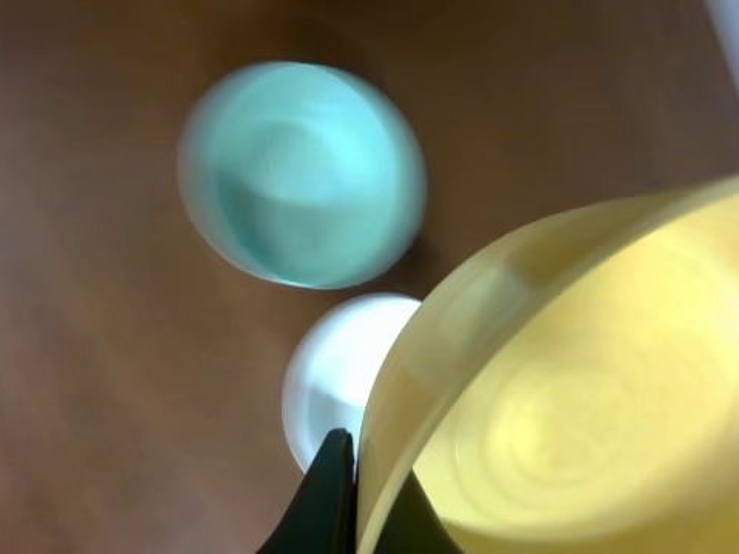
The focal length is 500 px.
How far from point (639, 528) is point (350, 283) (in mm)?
219

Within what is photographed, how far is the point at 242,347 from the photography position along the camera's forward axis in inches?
11.76

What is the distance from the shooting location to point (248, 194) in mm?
302

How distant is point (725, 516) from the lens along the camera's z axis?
13.2cm

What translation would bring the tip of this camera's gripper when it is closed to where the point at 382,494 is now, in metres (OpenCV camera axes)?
(0.003, -0.005, -0.028)

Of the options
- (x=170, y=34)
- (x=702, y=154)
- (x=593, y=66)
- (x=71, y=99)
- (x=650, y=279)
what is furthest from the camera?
(x=702, y=154)

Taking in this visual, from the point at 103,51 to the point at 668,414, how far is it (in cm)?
31.5

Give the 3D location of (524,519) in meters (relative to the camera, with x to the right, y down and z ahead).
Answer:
(0.043, 0.067, 0.137)

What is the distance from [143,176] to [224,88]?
0.236 feet

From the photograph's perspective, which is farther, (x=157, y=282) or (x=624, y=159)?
(x=624, y=159)

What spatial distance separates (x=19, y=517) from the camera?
25.2 centimetres

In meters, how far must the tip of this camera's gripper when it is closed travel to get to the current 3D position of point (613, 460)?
0.081

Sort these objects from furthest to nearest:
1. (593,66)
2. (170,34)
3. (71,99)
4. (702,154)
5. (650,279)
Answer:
1. (702,154)
2. (593,66)
3. (170,34)
4. (71,99)
5. (650,279)

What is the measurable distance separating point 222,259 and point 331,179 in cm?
8.6

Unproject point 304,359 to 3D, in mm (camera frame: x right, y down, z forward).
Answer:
(-41, 51, 312)

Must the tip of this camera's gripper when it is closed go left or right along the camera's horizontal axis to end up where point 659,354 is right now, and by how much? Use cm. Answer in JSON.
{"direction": "right", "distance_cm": 7.6}

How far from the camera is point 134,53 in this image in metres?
0.283

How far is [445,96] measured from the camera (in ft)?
1.184

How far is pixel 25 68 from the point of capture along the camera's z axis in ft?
0.858

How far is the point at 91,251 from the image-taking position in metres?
0.270

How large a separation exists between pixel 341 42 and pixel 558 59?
18.7 centimetres

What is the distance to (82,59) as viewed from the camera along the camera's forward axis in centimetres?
27.2

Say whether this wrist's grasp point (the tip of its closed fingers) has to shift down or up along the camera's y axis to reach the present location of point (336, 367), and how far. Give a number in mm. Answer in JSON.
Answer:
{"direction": "down", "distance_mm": 23}

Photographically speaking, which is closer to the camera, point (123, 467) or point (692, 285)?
point (692, 285)

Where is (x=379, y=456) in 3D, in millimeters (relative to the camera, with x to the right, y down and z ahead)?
(2, 29, 80)

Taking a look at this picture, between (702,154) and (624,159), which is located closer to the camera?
(624,159)

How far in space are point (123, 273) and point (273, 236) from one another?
3.40 inches
